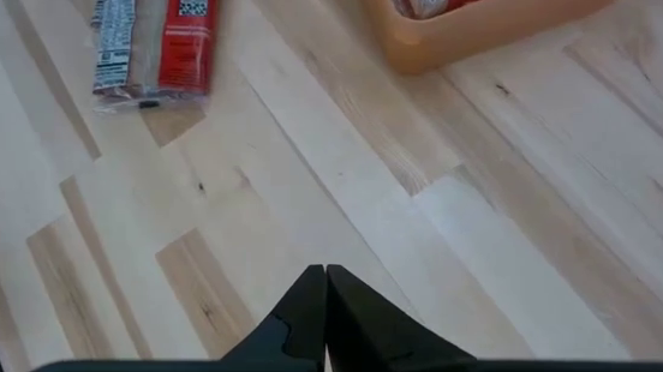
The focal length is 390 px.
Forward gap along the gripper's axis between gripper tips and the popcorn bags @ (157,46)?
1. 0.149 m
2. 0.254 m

2.

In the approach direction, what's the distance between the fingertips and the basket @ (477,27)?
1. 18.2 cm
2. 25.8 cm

1.

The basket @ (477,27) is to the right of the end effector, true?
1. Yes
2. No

1.

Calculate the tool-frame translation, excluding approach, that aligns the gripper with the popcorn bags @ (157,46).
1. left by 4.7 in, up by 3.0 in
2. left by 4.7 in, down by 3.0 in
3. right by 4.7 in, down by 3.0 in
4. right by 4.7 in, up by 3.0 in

1.

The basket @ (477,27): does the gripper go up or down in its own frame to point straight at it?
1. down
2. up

2.

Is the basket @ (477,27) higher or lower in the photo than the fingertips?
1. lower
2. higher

2.

